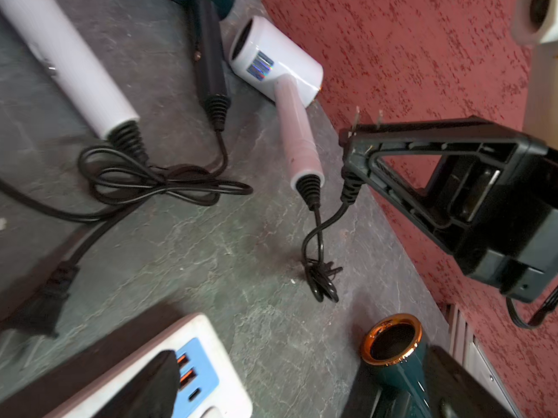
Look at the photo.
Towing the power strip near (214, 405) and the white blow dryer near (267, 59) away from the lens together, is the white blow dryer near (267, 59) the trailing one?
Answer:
no
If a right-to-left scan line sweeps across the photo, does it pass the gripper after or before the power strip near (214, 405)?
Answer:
before
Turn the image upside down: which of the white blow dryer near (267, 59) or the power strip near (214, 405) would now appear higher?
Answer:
the power strip
